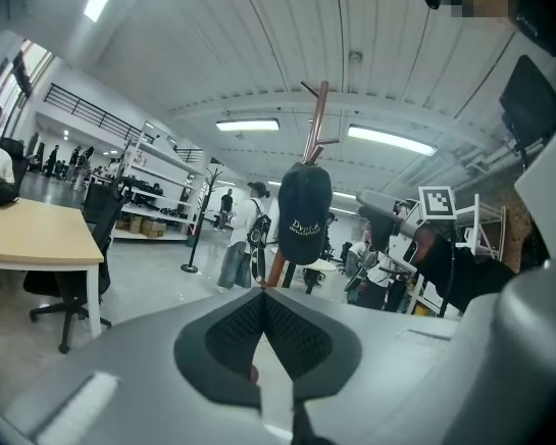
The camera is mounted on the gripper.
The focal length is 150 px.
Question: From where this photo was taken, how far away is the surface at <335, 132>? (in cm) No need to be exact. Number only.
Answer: 237

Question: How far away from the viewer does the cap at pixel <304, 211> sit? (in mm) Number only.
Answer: 359

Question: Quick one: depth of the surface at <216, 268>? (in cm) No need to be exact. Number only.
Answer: 275

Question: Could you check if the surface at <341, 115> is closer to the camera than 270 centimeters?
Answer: Yes

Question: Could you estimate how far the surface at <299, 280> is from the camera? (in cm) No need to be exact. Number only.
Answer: 346

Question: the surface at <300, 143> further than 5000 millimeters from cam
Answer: No

